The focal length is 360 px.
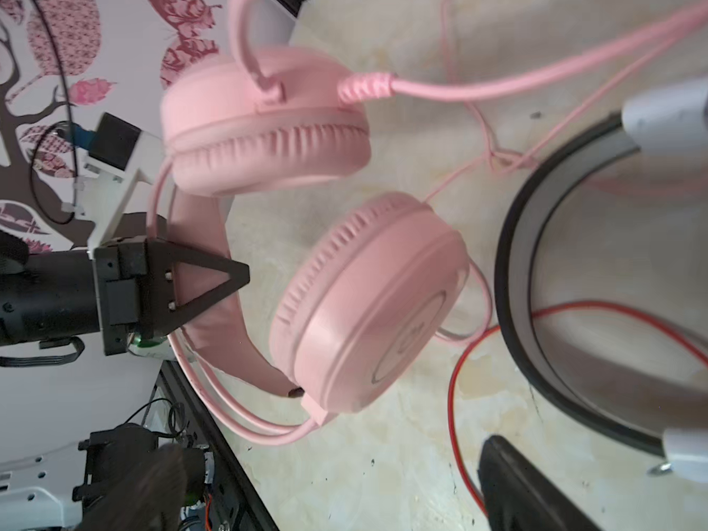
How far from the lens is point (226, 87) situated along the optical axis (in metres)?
0.13

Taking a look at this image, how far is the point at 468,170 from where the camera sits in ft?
1.05

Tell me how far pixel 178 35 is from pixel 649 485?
808mm

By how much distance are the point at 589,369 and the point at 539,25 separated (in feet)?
0.87

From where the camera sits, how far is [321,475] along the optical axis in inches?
13.59

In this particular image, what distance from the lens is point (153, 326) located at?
9.52 inches

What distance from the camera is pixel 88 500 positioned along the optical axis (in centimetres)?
35.0

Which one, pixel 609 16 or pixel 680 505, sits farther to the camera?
pixel 609 16

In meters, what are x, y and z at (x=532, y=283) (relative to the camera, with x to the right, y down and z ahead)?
(0.123, 0.011, 0.259)

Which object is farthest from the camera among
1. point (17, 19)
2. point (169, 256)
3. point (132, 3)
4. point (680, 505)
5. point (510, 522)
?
point (132, 3)

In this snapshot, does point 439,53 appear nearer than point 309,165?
No

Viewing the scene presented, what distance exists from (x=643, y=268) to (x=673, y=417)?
2.91 inches

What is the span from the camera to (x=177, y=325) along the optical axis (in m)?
0.26

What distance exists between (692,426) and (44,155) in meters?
0.79

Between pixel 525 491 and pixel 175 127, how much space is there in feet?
0.53

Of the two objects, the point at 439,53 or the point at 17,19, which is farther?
the point at 17,19

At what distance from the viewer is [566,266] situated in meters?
0.25

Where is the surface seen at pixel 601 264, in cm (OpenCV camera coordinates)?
(15.3, -0.1, 23.3)

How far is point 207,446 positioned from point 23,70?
59.1 cm

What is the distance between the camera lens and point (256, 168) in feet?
0.46

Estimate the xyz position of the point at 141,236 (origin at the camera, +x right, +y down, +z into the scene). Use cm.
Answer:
(-14.8, -1.9, 23.7)

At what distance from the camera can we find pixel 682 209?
213mm

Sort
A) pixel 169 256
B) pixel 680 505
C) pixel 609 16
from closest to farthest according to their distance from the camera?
pixel 680 505, pixel 169 256, pixel 609 16
